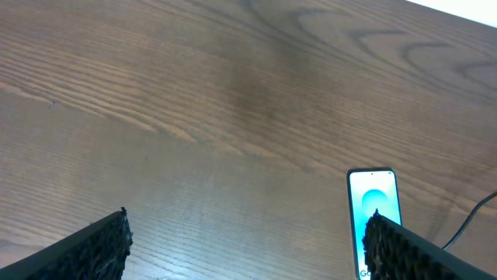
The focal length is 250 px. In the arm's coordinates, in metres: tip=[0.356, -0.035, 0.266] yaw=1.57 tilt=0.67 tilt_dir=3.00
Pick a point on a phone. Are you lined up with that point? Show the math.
Phone: at (371, 198)
Spot straight below the gripper: (227, 202)
Error right in the picture ≈ 0.214 m
Error up in the picture ≈ 0.007 m
Picture right, in the arm's axes = (cos(yaw), sin(yaw)) = (cos(1.57), sin(1.57)) = (0.001, 1.000)
Picture up, in the arm's axes = (-sin(yaw), cos(yaw)) = (-1.000, 0.001)
Move = error right × picture right + error up × picture up = 0.214 × (0.001, 1.000) + 0.007 × (-1.000, 0.001) = (-0.007, 0.214) m
New position = tip + move = (0.356, -0.035) + (-0.007, 0.214) = (0.349, 0.179) m
Length of the move = √((-0.007)² + 0.214²) = 0.214 m
Lined up (within 0.02 m)? 0.214 ≥ 0.02, so no
